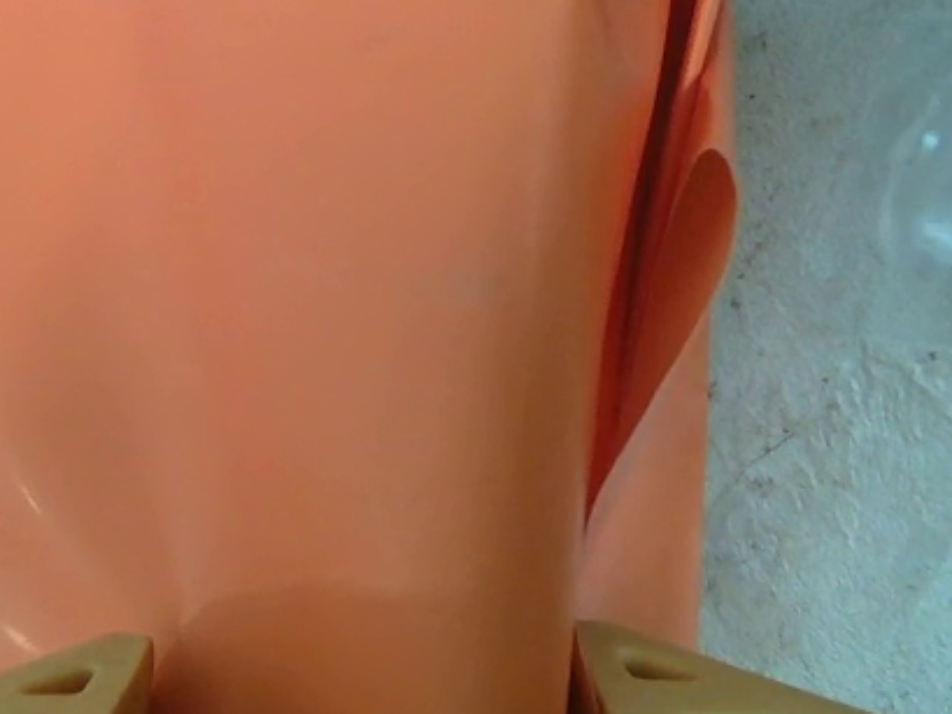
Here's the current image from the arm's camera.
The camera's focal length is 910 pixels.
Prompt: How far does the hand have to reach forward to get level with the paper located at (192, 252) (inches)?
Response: About 0.5 inches, forward only.

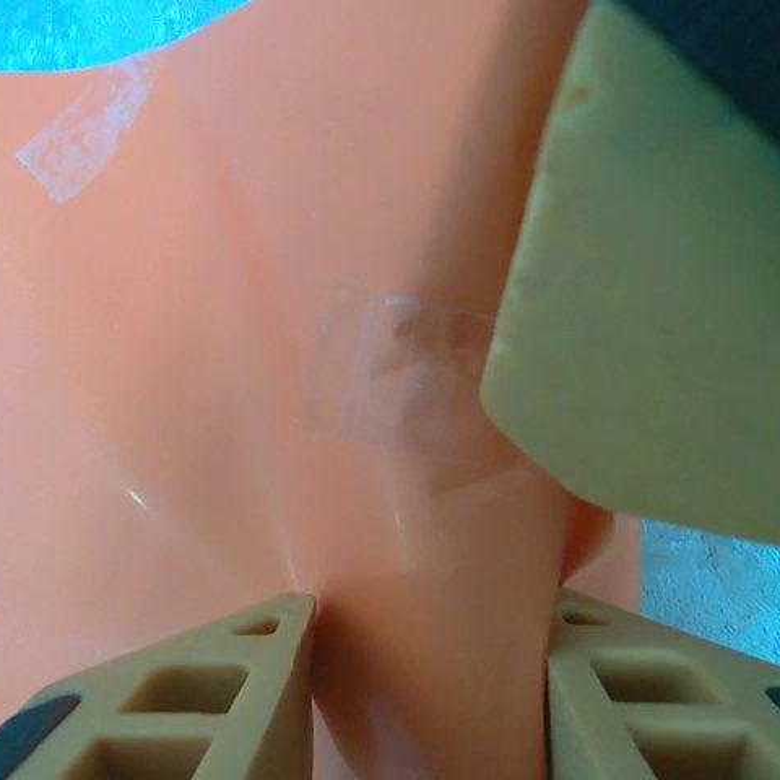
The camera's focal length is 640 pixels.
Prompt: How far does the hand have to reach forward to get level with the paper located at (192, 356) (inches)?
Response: About 1.2 inches, forward only.

